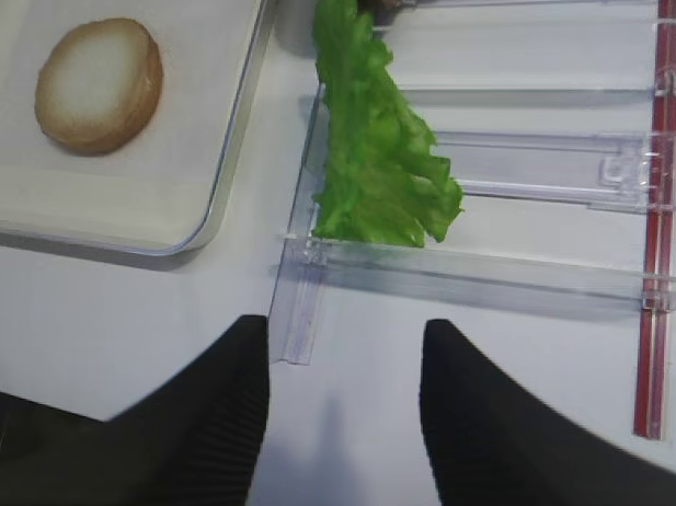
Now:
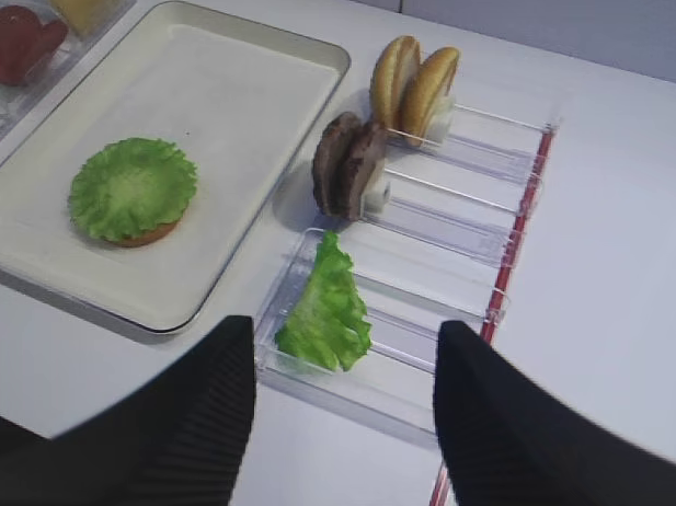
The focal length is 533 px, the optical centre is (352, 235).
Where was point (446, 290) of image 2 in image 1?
[573, 68]
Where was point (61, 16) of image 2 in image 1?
out of view
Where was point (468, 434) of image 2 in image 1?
on the gripper
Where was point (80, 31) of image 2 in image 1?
out of view
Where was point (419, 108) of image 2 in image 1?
out of view
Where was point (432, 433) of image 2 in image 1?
[602, 295]
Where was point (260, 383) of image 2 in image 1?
[322, 285]
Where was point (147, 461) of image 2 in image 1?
on the gripper
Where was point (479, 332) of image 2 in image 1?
[647, 117]
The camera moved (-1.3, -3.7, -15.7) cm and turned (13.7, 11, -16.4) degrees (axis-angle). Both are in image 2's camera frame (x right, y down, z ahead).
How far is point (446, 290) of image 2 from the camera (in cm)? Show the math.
Match in image 1: (573, 68)
Lens distortion: small
With the camera's turn undone = (573, 68) rotated by (-13.7, -11, 16.4) degrees = (473, 253)
Parallax in y = 253 - 290 = -37 px
Pixels from centre = 253 - 235 = 18 px
Depth = (focal length * move down - pixels from centre * move ahead) / parallax = (533 * (-3.7) - 18 * (-15.7)) / (-37) = (-1972.1 - (-282.6)) / (-37) = -1689.5 / (-37) = 45.7 cm
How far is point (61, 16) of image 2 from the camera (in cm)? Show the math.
Match in image 1: out of view, so can't triangulate
Estimated depth: about 60.1 cm
